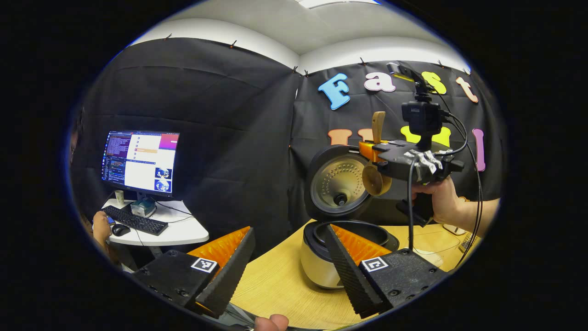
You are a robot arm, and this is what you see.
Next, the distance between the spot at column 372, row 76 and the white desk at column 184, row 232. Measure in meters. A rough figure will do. 1.39 m.
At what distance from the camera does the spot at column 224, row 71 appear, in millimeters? 628 mm.
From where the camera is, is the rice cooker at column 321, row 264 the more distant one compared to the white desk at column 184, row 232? No.
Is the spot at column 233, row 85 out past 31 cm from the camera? Yes.
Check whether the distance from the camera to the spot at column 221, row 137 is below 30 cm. No.
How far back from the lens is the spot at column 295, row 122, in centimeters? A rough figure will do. 104 cm.
